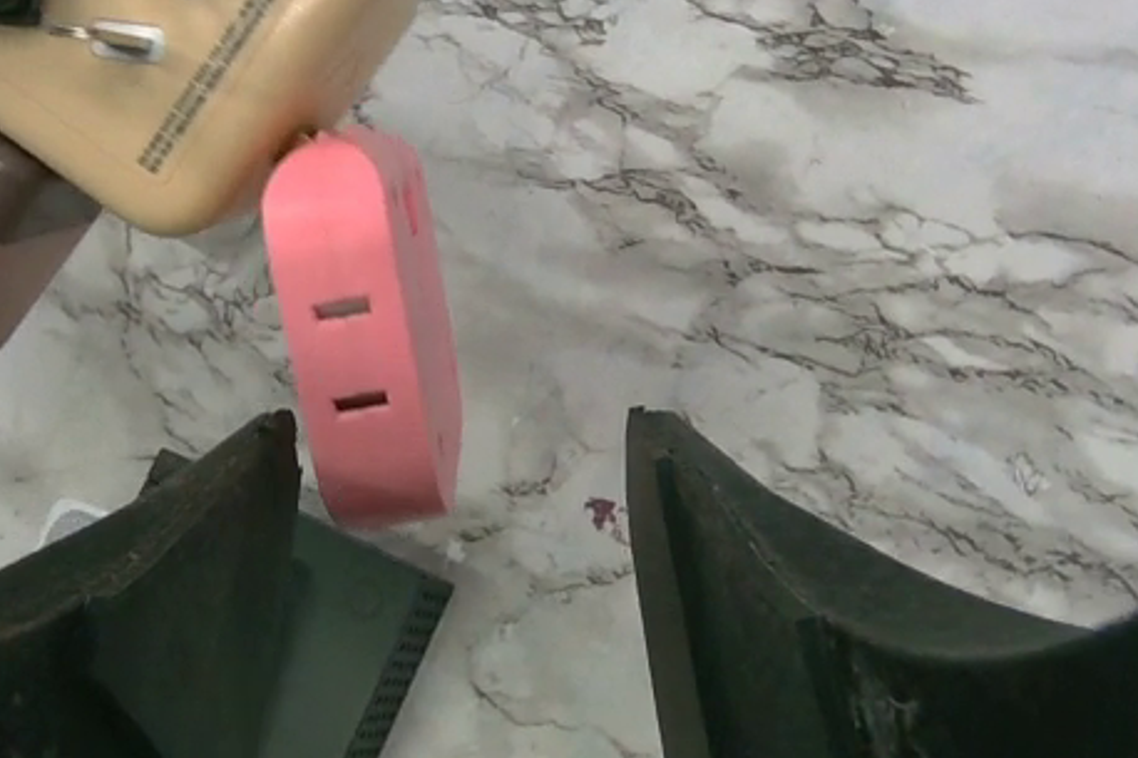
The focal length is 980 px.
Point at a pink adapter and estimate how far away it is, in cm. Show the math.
Location: (351, 234)
Opposite edges: (331, 133), (403, 519)
Span in pixels = √((403 − 331)² + (519 − 133)²) = 393 px
True span ≈ 5.3 cm
Distance = focal length × true span ÷ span in pixels = 980 × 5.3 ÷ 393 = 13.2 cm
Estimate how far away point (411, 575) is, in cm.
27.0
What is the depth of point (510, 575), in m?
0.286
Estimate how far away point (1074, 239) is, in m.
0.276
